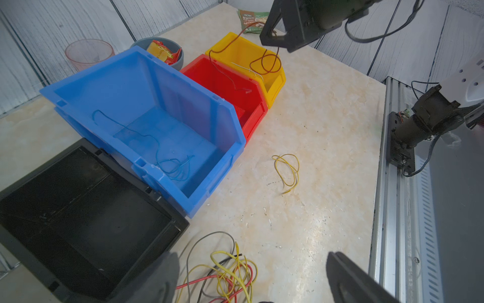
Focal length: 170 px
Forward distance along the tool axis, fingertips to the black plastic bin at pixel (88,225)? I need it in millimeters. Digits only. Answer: 118
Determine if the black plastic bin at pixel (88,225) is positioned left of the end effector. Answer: Yes
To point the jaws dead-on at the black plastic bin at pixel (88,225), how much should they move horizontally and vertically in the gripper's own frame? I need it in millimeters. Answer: 234 to the left / 102 down
